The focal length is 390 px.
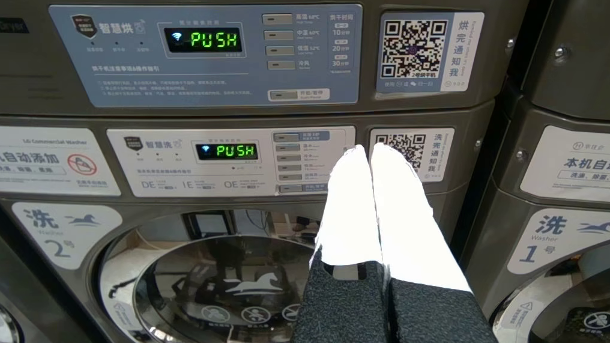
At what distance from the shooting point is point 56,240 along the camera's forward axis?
59.9 cm

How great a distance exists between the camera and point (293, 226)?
564 mm

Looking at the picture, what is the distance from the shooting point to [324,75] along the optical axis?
0.398 metres

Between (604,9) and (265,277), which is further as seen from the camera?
(265,277)

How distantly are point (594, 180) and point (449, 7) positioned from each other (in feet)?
1.003

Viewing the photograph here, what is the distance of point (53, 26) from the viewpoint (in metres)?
0.377

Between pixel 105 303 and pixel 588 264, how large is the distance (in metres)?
0.820

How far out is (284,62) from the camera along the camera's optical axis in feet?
1.278

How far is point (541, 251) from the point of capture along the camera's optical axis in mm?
561

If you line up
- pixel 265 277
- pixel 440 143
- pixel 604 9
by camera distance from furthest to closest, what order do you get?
pixel 265 277 → pixel 440 143 → pixel 604 9

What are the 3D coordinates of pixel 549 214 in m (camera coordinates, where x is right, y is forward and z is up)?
(0.338, 0.510, -0.059)

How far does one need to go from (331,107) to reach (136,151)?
234mm

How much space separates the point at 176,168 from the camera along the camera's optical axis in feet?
1.593

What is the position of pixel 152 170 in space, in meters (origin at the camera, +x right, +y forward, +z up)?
(-0.183, 0.489, 0.002)

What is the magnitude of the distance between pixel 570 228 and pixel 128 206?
61.2 centimetres

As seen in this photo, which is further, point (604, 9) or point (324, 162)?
point (324, 162)

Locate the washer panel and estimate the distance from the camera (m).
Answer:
(227, 161), 0.476 m

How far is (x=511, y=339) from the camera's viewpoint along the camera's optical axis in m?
0.717
